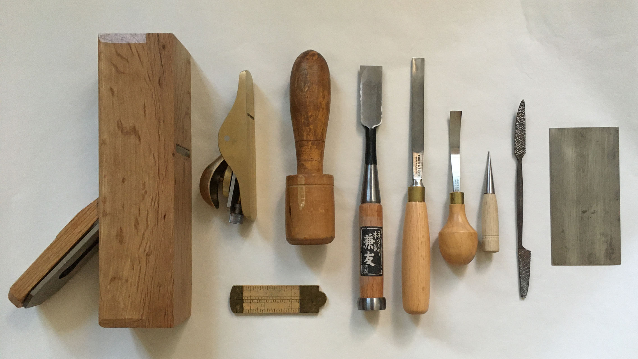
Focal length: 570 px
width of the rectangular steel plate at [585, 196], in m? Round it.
0.06 m.
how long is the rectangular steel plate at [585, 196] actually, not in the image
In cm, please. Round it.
13 cm.
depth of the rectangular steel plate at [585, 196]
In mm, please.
534 mm.
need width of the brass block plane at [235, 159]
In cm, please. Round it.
4 cm.
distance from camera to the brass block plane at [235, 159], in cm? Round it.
51 cm.
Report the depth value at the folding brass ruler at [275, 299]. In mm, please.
526 mm.
